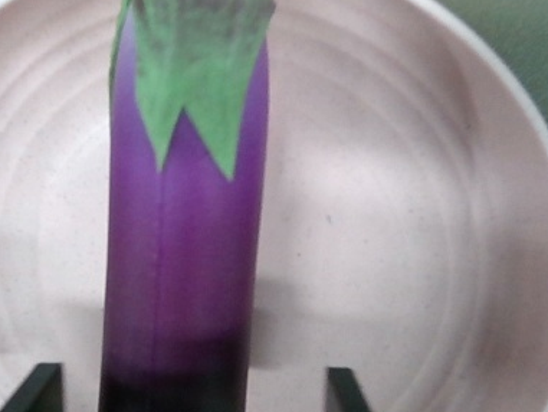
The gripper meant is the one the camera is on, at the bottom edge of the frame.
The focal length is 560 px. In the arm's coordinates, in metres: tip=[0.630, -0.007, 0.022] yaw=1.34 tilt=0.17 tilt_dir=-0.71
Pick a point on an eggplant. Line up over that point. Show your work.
Eggplant: pixel (184, 280)
Going straight down, the gripper lands at: (193, 408)
Offset right in the image ≈ 0.004 m
Offset up in the image ≈ 0.053 m
Image right, in the arm's axes = (cos(yaw), sin(yaw)) = (cos(1.34), sin(1.34)) = (0.229, 0.973)
Image up, in the arm's axes = (-sin(yaw), cos(yaw)) = (-0.973, 0.229)
Move = offset right · image right + offset up · image up = 0.004 · (0.229, 0.973) + 0.053 · (-0.973, 0.229) = (-0.051, 0.016) m
New position = tip + move = (0.630, -0.007) + (-0.051, 0.016) = (0.579, 0.009) m
Distance to move = √((-0.051)² + 0.016²) = 0.053 m
Lined up before moving (within 0.02 m)? 0.053 ≥ 0.02, so no
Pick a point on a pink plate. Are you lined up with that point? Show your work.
Pink plate: pixel (426, 280)
Going straight down, the gripper lands at: (193, 408)
Offset right in the image ≈ 0.069 m
Offset up in the image ≈ 0.034 m
Image right, in the arm's axes = (cos(yaw), sin(yaw)) = (cos(1.34), sin(1.34)) = (0.229, 0.973)
Image up, in the arm's axes = (-sin(yaw), cos(yaw)) = (-0.973, 0.229)
Move = offset right · image right + offset up · image up = 0.069 · (0.229, 0.973) + 0.034 · (-0.973, 0.229) = (-0.017, 0.075) m
New position = tip + move = (0.630, -0.007) + (-0.017, 0.075) = (0.613, 0.068) m
Distance to move = √((-0.017)² + 0.075²) = 0.077 m
Lined up (within 0.02 m)? 0.077 ≥ 0.02, so no
